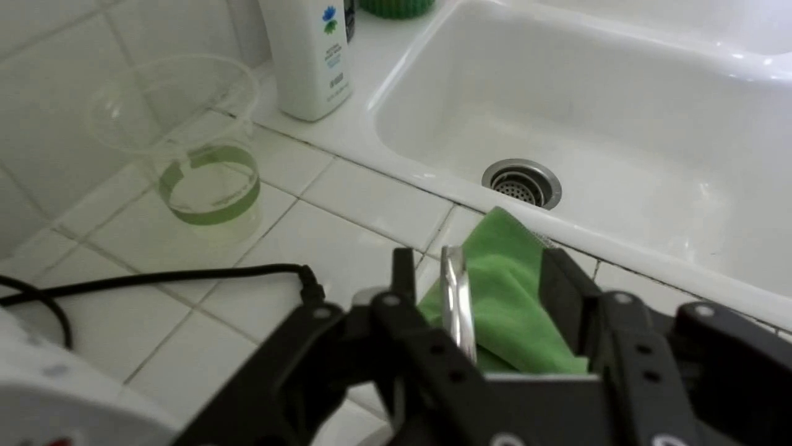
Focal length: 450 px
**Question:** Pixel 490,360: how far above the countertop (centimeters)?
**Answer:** 2.9 centimetres

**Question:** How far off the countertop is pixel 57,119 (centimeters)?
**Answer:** 6.9 centimetres

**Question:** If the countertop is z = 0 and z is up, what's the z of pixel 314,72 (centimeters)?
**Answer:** 5.1 centimetres

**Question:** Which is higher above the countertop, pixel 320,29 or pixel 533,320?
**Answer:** pixel 320,29

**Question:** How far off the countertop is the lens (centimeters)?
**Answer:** 27.2 centimetres

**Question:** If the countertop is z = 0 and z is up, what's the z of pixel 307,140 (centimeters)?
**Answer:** 0.0 centimetres

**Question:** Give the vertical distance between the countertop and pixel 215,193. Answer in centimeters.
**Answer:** 6.1 centimetres

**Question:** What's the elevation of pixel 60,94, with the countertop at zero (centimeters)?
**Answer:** 8.3 centimetres

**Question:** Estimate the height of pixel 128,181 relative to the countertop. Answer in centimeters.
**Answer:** 0.0 centimetres

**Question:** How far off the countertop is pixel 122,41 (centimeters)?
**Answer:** 9.3 centimetres

